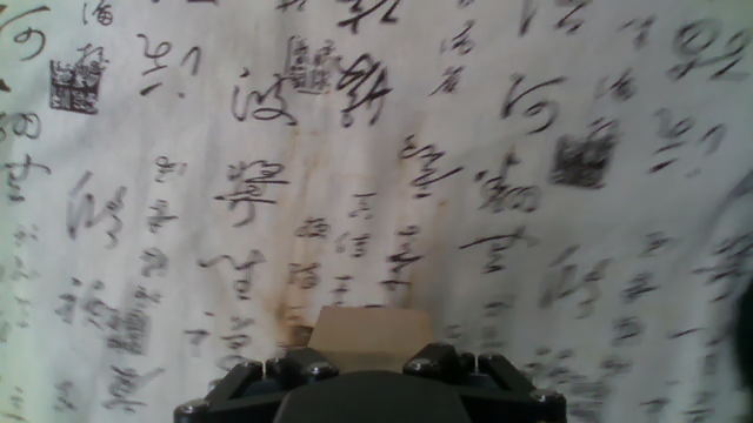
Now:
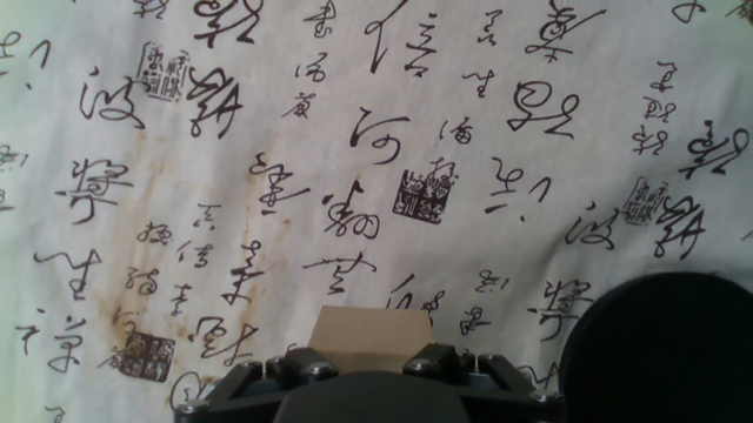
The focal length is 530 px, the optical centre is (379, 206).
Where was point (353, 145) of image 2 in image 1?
[505, 115]
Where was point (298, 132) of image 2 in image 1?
[447, 109]
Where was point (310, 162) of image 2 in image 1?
[461, 139]
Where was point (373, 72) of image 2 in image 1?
[522, 35]
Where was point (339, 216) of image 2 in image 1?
[494, 192]
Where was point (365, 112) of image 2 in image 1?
[516, 79]
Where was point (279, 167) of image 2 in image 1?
[430, 148]
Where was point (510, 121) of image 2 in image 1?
[673, 69]
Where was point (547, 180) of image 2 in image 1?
[720, 127]
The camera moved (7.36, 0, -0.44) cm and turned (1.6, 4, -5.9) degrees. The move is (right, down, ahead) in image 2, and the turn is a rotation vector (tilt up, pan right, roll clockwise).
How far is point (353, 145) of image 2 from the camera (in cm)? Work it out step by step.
In image 1: (505, 115)
Lens distortion: small
With the camera's turn undone = (505, 115) rotated by (-1.6, -4, 5.9) degrees = (474, 143)
Disparity in x = 474 - 353 = 121 px
Pixels from centre = 474 - 379 = 95 px
Depth = (focal length · move right - pixels from centre · move ahead) / disparity = (530 · 7.36 - 95 · (-0.44)) / 121 = (3900.8 - (-41.8)) / 121 = 3942.6 / 121 = 32.6 cm
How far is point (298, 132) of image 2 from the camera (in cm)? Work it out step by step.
In image 1: (447, 109)
Lens distortion: small
With the camera's turn undone = (447, 109) rotated by (-1.6, -4, 5.9) degrees = (418, 130)
Disparity in x = 418 - 298 = 120 px
Pixels from centre = 418 - 379 = 39 px
Depth = (focal length · move right - pixels from centre · move ahead) / disparity = (530 · 7.36 - 39 · (-0.44)) / 120 = (3900.8 - (-17.16)) / 120 = 3917.96 / 120 = 32.6 cm
